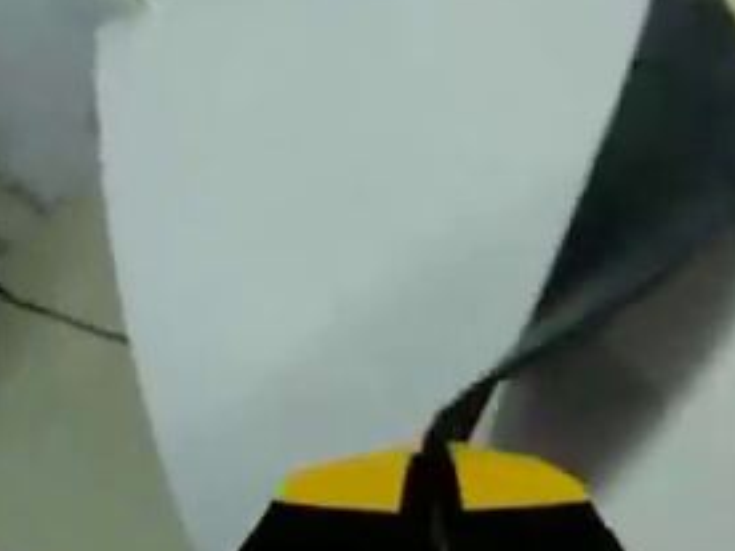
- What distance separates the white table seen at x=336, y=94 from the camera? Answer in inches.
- About 16 inches.
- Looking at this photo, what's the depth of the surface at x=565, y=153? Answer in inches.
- About 12 inches.
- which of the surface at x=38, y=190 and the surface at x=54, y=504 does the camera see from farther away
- The surface at x=38, y=190.
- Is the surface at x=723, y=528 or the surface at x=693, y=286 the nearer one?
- The surface at x=723, y=528.
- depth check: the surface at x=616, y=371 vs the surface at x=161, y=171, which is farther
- The surface at x=161, y=171.
